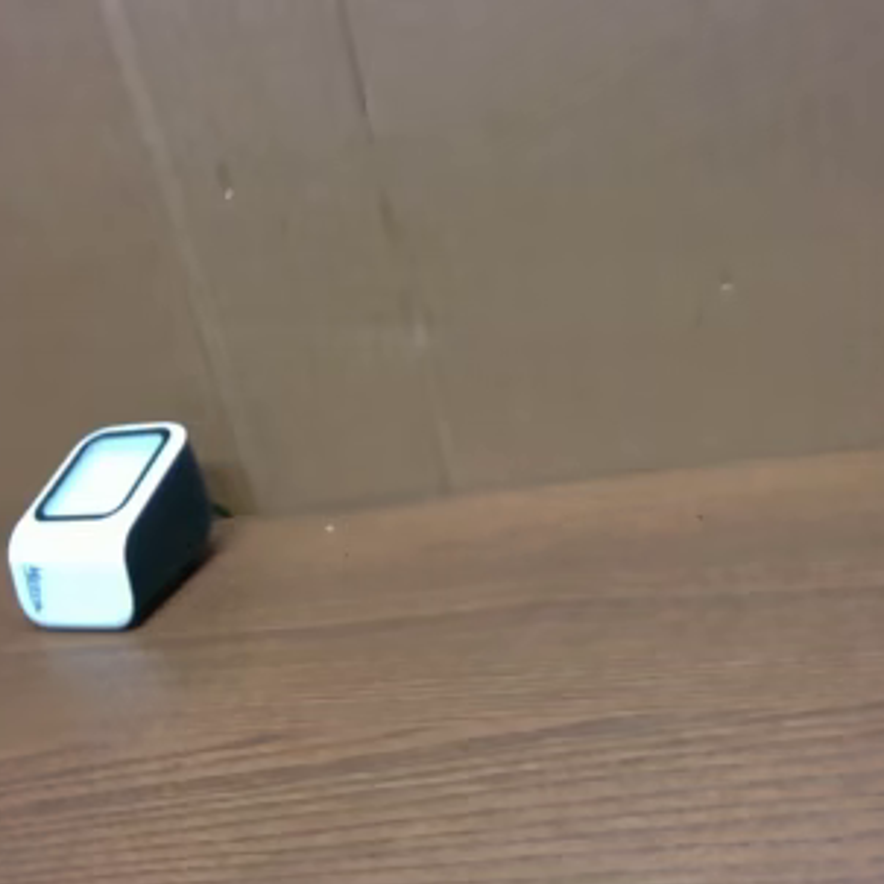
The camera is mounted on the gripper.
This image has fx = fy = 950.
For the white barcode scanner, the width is 6 in.
